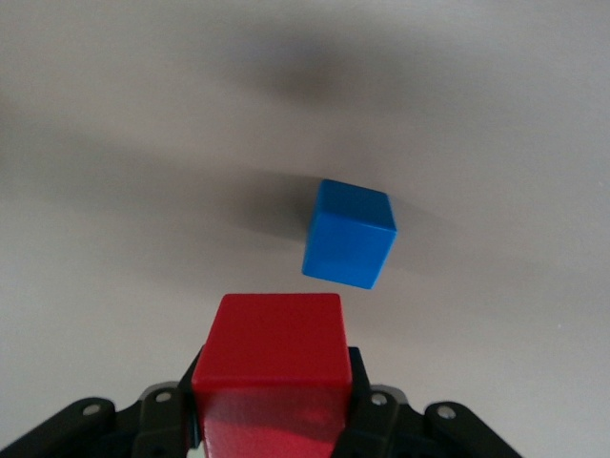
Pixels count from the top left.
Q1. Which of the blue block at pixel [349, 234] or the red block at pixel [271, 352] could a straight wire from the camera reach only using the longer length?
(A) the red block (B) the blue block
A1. B

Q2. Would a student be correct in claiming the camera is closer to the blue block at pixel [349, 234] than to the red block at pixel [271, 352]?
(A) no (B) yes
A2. A

